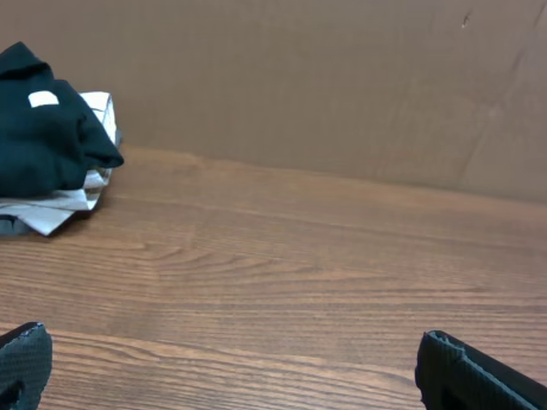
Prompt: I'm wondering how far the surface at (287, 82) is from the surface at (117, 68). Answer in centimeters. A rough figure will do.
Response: The distance is about 24 centimeters.

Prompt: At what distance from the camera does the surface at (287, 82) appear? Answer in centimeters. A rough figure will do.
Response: 56 centimeters or so.

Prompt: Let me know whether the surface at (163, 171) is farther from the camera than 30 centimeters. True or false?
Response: True

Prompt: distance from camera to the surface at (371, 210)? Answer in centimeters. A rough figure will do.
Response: The surface at (371, 210) sits about 55 centimeters away.

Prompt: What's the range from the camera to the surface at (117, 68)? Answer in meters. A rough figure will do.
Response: The depth is 0.53 meters.

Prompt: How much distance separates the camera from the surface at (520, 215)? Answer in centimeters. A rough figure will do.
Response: The camera is 63 centimeters from the surface at (520, 215).

